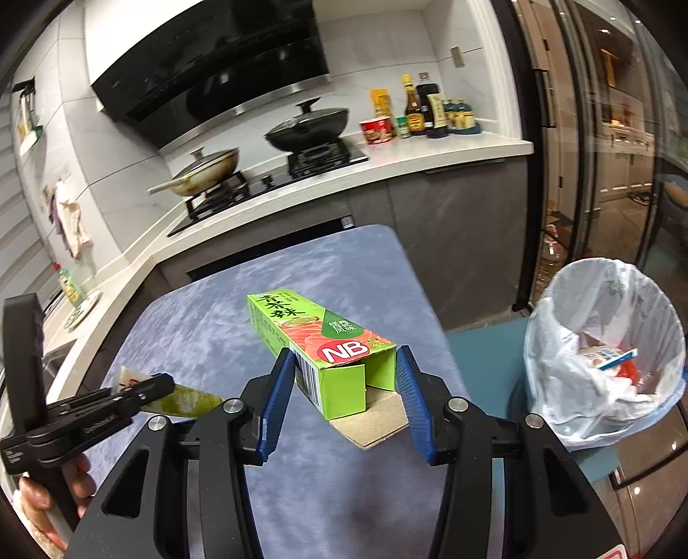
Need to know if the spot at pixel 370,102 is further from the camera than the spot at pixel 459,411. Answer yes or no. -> Yes.
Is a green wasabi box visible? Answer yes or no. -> Yes.
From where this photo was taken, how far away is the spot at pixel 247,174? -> 44.4 inches.
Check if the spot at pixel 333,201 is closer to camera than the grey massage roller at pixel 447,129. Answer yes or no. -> Not in view.
